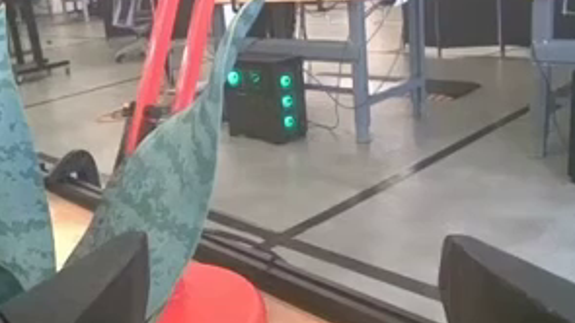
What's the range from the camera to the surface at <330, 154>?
Around 3.39 metres
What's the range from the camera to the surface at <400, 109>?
Around 4.12 metres
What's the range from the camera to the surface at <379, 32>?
Around 4.60 metres
